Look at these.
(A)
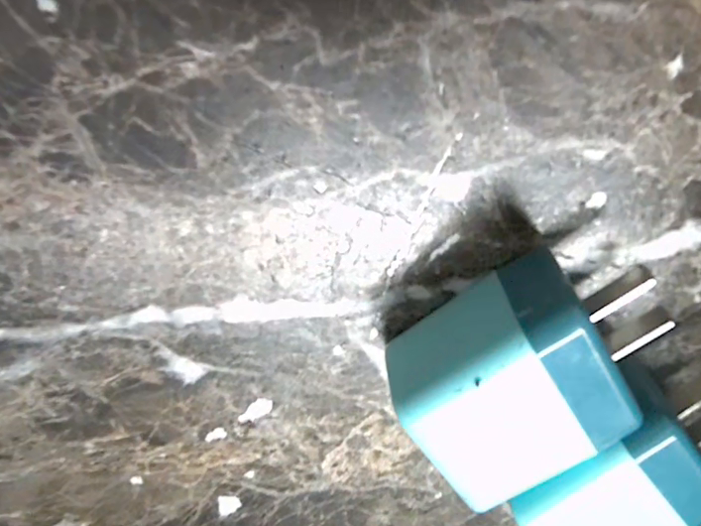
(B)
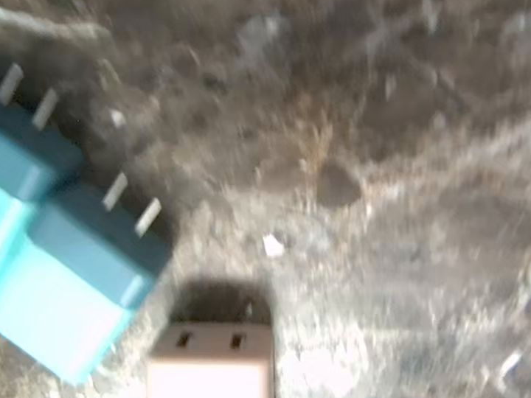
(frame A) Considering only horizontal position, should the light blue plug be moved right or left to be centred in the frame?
left
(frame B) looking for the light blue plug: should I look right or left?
left
